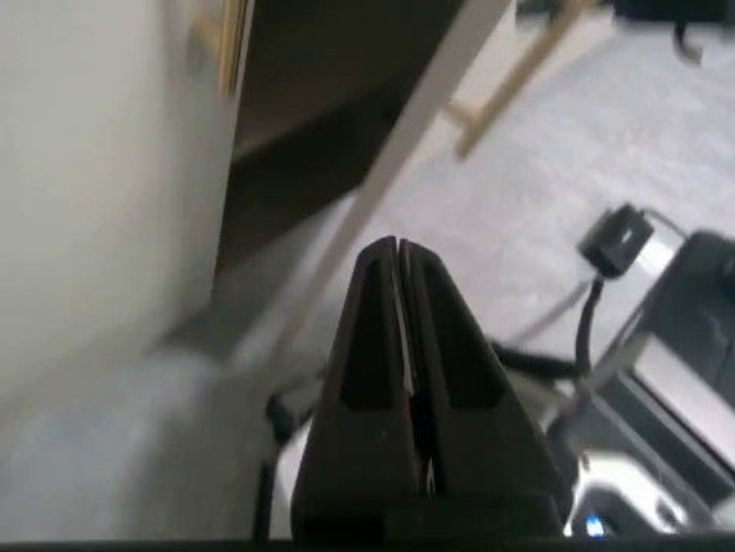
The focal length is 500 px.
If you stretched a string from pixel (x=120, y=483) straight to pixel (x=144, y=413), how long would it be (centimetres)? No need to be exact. 9 centimetres.
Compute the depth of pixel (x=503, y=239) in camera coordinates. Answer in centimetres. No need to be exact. 95 centimetres.
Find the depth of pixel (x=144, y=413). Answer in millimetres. 679 millimetres.
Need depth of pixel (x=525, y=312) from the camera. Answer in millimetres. 926 millimetres.
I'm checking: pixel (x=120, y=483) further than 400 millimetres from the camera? Yes.
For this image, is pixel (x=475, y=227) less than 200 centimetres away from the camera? Yes.
